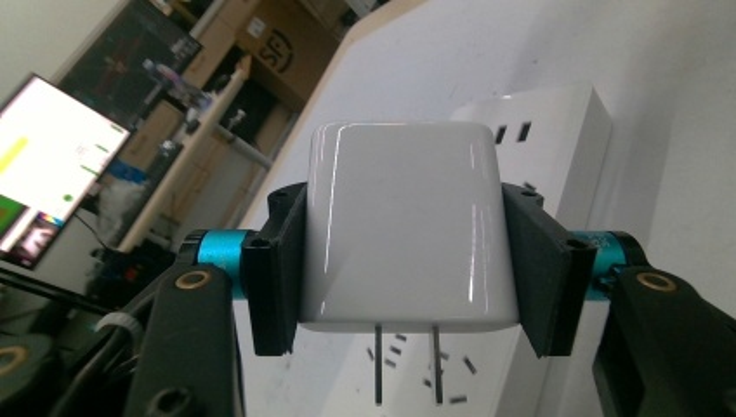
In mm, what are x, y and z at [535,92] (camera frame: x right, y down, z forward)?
(90, -62, 202)

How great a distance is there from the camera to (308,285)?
74mm

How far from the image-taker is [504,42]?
29.8 centimetres

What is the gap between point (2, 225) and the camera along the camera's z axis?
4.194 ft

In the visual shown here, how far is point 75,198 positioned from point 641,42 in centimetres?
173.8

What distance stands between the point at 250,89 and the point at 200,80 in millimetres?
317

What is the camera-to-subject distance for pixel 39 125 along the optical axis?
1.324m

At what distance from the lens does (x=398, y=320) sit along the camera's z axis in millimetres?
72

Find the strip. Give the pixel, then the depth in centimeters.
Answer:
[556, 122], 18.3 centimeters

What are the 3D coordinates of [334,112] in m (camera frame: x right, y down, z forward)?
(-0.042, -0.119, 0.466)

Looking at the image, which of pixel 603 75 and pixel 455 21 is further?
pixel 455 21

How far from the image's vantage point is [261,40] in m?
2.355

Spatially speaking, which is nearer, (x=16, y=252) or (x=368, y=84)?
(x=368, y=84)

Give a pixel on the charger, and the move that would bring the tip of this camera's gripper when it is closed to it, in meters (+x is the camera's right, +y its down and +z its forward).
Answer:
(403, 226), offset (-0.002, -0.004, -0.036)

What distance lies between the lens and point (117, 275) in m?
2.344

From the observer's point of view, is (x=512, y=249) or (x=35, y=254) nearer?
(x=512, y=249)

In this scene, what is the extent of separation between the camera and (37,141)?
1.324 metres

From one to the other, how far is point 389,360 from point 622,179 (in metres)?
0.139

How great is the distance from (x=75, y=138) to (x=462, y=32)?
158.3 cm
